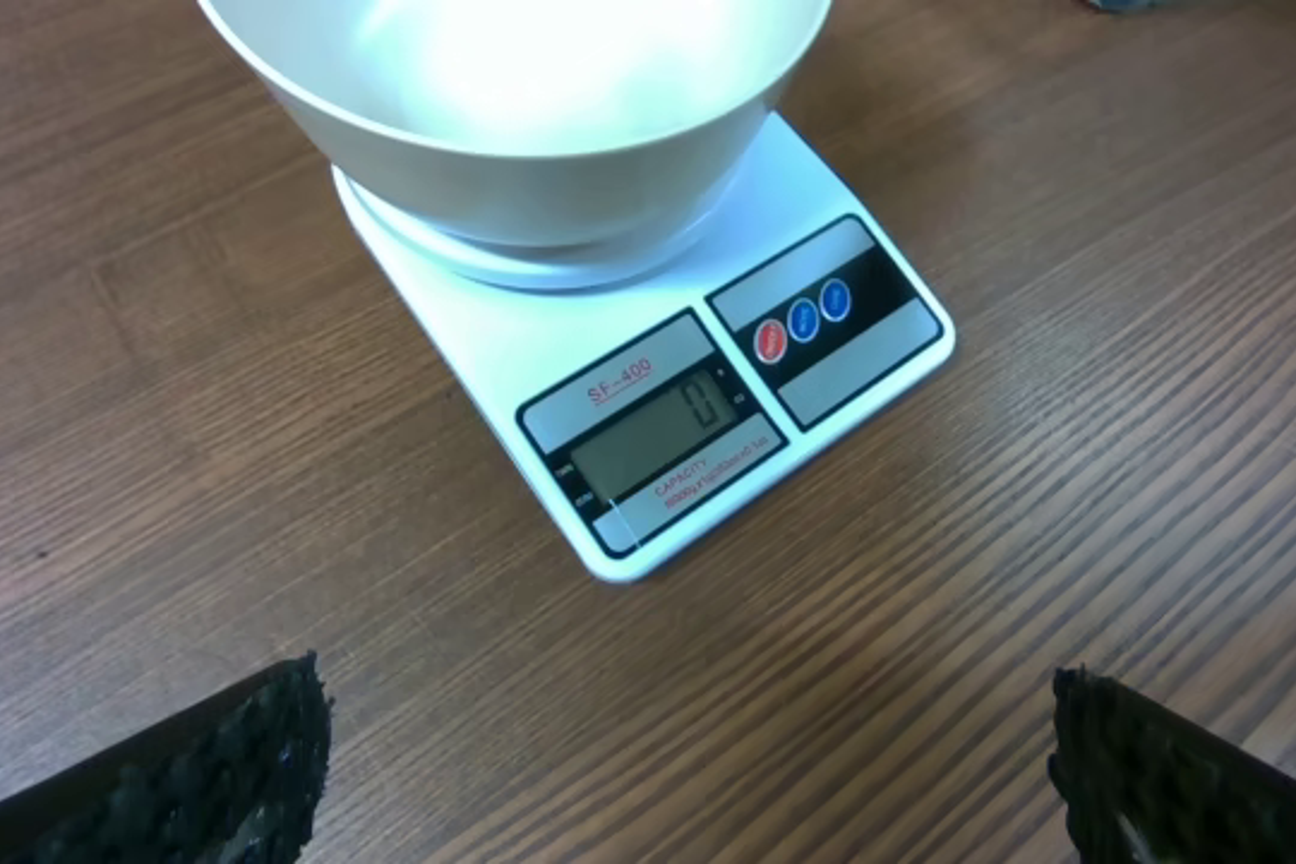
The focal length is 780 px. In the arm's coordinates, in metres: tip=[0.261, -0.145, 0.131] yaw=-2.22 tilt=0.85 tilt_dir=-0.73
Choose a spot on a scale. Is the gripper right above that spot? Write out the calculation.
Scale: pixel (666, 385)
Spot straight below the gripper: (657, 737)
Error right in the image ≈ -0.001 m
Error up in the image ≈ 0.104 m
Image right, in the arm's axes = (cos(yaw), sin(yaw)) = (cos(-2.22), sin(-2.22)) = (-0.605, -0.797)
Image up, in the arm's axes = (-sin(yaw), cos(yaw)) = (0.797, -0.605)
Move = error right × image right + error up × image up = -0.001 × (-0.605, -0.797) + 0.104 × (0.797, -0.605) = (0.083, -0.062) m
New position = tip + move = (0.261, -0.145) + (0.083, -0.062) = (0.344, -0.207) m
Length of the move = √(0.083² + (-0.062)²) = 0.104 m
Lined up (within 0.02 m)? 0.104 ≥ 0.02, so no
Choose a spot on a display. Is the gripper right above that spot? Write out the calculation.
Display: pixel (639, 445)
Spot straight below the gripper: (657, 737)
Error right in the image ≈ -0.008 m
Error up in the image ≈ 0.084 m
Image right, in the arm's axes = (cos(yaw), sin(yaw)) = (cos(-2.22), sin(-2.22)) = (-0.605, -0.797)
Image up, in the arm's axes = (-sin(yaw), cos(yaw)) = (0.797, -0.605)
Move = error right × image right + error up × image up = -0.008 × (-0.605, -0.797) + 0.084 × (0.797, -0.605) = (0.072, -0.044) m
New position = tip + move = (0.261, -0.145) + (0.072, -0.044) = (0.333, -0.189) m
Length of the move = √(0.072² + (-0.044)²) = 0.084 m
Lined up (within 0.02 m)? 0.084 ≥ 0.02, so no
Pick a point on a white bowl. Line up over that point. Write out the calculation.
White bowl: pixel (548, 121)
Spot straight below the gripper: (657, 737)
Error right in the image ≈ -0.043 m
Error up in the image ≈ 0.189 m
Image right, in the arm's axes = (cos(yaw), sin(yaw)) = (cos(-2.22), sin(-2.22)) = (-0.605, -0.797)
Image up, in the arm's axes = (-sin(yaw), cos(yaw)) = (0.797, -0.605)
Move = error right × image right + error up × image up = -0.043 × (-0.605, -0.797) + 0.189 × (0.797, -0.605) = (0.177, -0.080) m
New position = tip + move = (0.261, -0.145) + (0.177, -0.080) = (0.438, -0.225) m
Length of the move = √(0.177² + (-0.080)²) = 0.194 m
Lined up already (within 0.02 m)? 0.194 ≥ 0.02, so no
